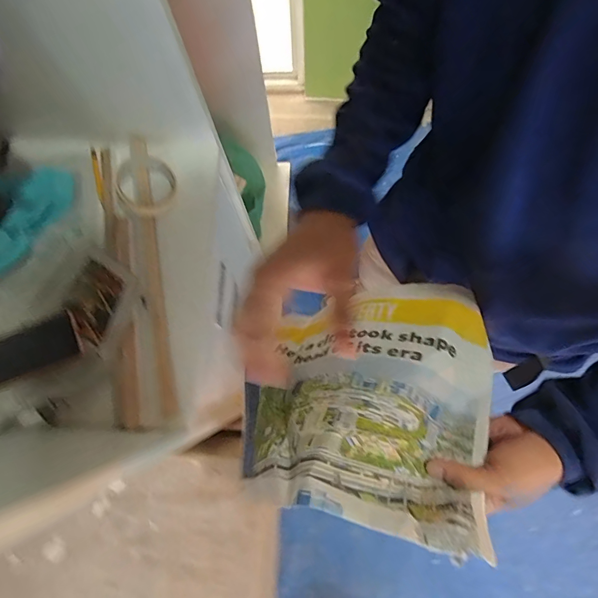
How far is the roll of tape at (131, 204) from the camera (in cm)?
61.0
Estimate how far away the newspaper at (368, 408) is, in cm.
39.7
